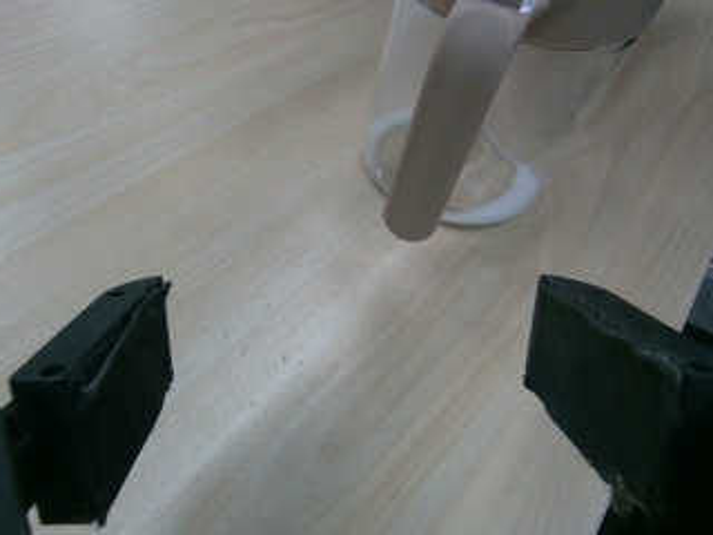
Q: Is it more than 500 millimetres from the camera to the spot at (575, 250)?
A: No.
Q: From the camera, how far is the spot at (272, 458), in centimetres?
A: The spot at (272, 458) sits about 12.9 centimetres away.
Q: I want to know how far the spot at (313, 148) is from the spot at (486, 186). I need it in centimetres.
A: I'd say 7.7 centimetres.
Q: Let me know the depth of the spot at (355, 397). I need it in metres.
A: Somewhere near 0.144 metres.
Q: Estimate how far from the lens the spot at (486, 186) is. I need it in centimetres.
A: 17.8 centimetres or so.
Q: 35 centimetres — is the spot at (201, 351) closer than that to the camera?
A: Yes.
